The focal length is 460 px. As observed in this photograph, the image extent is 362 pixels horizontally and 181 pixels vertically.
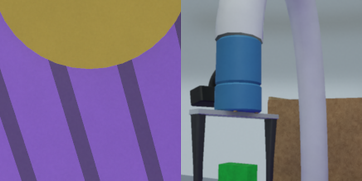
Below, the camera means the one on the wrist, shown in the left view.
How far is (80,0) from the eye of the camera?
0.202 meters

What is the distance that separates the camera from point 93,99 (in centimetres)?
22.0

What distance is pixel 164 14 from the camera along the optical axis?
20.6 centimetres

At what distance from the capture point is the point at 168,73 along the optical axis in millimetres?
219
